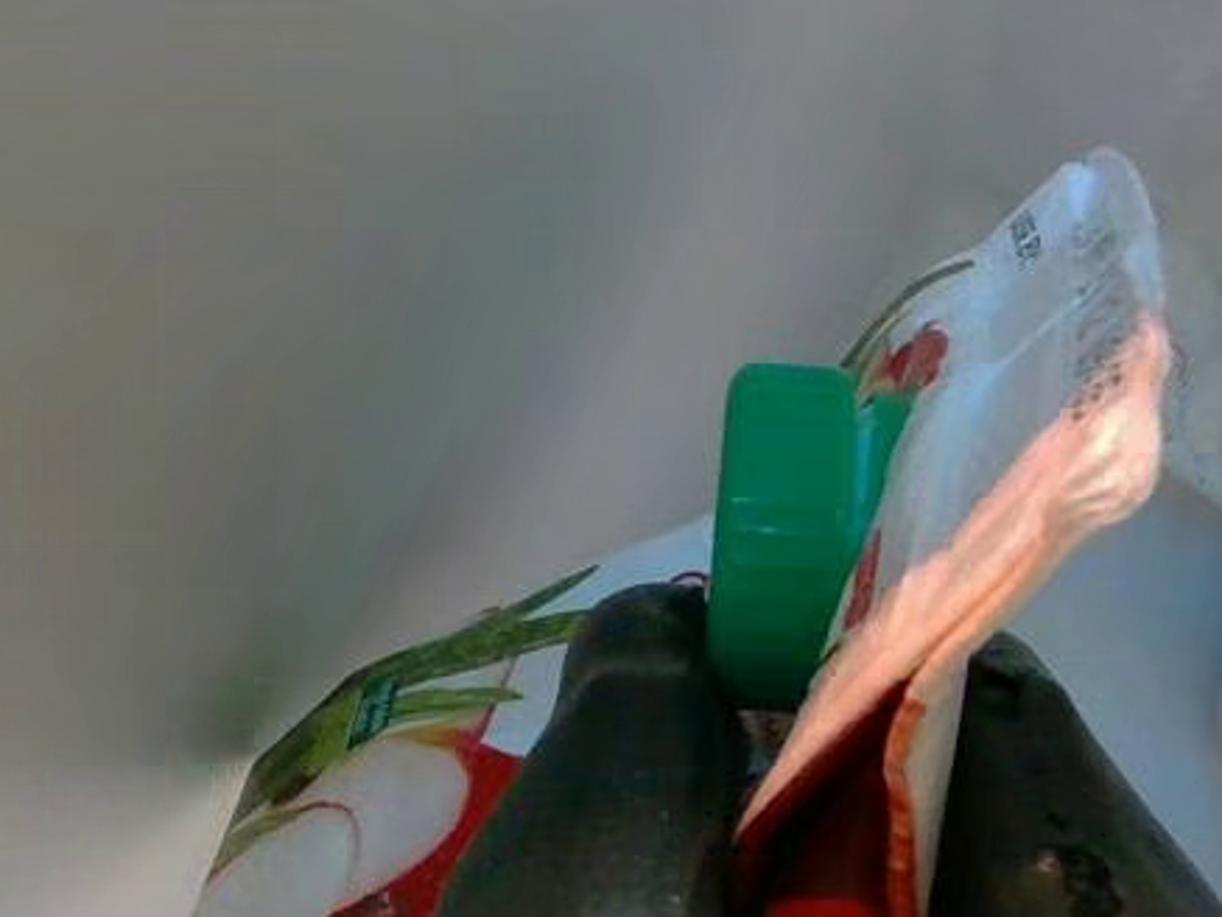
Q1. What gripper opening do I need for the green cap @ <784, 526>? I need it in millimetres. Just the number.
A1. 10

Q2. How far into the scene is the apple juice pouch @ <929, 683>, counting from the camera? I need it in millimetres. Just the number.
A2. 63

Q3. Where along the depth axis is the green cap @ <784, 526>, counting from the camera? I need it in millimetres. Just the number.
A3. 78

